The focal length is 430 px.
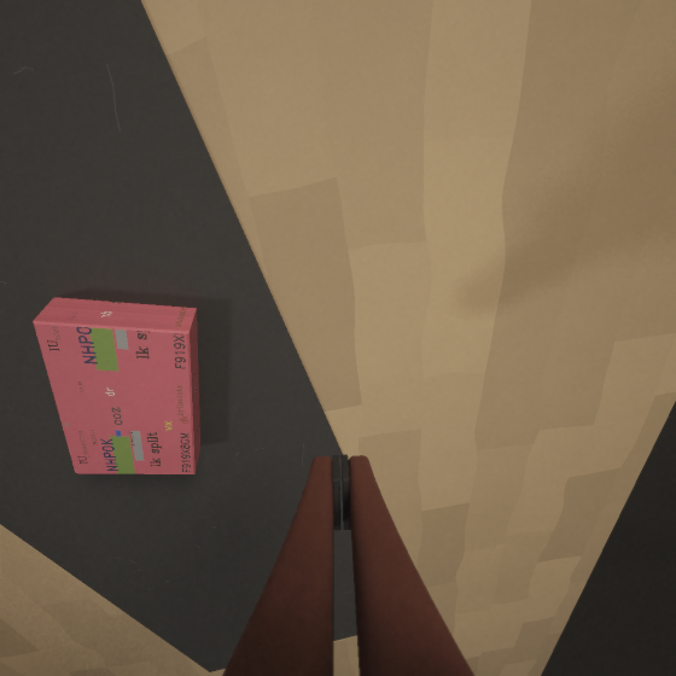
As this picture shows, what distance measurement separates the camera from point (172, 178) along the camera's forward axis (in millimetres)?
170

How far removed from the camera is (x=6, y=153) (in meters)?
0.159

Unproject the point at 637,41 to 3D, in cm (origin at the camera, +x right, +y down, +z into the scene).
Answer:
(11.4, -11.3, 16.2)

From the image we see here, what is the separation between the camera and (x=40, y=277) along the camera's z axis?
18.7 cm

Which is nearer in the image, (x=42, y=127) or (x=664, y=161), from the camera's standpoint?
(x=42, y=127)

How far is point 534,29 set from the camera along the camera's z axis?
0.512 feet

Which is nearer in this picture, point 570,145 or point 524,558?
point 570,145

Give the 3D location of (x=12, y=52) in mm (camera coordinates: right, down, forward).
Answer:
(-109, -95, 142)

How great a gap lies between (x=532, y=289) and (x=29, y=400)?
27.0 cm

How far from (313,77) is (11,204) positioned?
128 millimetres

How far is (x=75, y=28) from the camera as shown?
0.140 m

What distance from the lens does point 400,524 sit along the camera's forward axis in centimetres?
33.2

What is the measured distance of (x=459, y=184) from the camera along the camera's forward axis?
0.608 feet

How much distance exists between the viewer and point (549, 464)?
309 millimetres

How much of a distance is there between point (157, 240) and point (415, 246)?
11.6cm

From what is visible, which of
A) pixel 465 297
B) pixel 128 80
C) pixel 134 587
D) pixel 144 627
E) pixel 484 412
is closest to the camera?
pixel 128 80

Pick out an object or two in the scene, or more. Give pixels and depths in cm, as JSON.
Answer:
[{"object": "box", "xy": [124, 384], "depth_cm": 19.8}]

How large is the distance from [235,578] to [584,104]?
38.7cm
